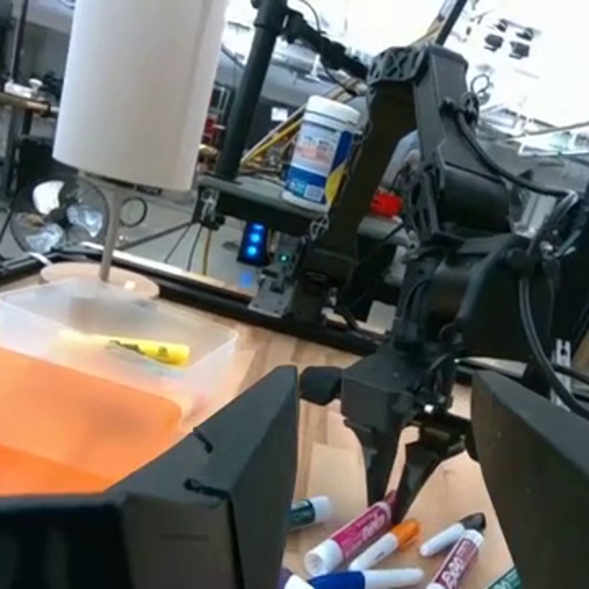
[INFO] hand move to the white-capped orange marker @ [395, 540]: 1 inch to the right, 8 inches down, 7 inches forward
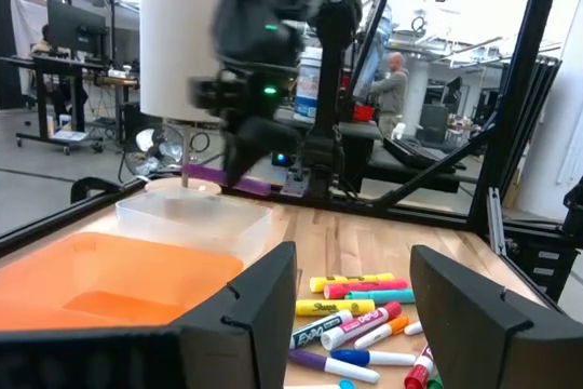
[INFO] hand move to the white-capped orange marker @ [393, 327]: 2 inches to the right, 8 inches down, 8 inches forward
